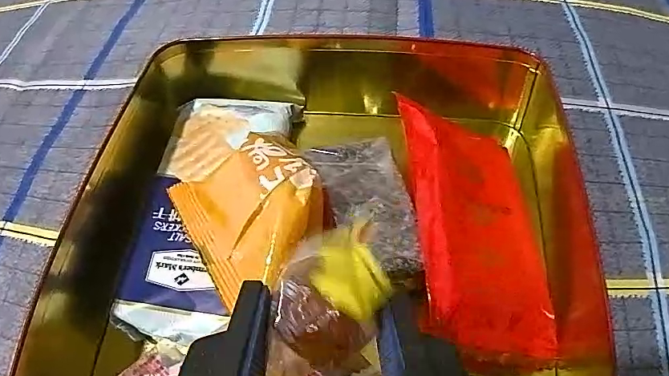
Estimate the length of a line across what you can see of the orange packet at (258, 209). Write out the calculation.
Real span ≈ 4.8 cm
Opposite edges: (198, 251), (314, 172)
Apparent span = sqrt((314 - 198)^2 + (251 - 172)^2) = 140 px
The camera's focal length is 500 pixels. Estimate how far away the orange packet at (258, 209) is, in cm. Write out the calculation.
Distance from the camera = focal length * real span / apparent span = 500 * 4.8 / 140 = 17.1 cm
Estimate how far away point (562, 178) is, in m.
0.17
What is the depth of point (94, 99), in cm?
27.1
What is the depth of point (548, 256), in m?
0.18
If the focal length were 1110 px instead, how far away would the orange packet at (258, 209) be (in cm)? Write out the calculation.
Distance from the camera = focal length * real span / apparent span = 1110 * 4.8 / 140 = 38.1 cm
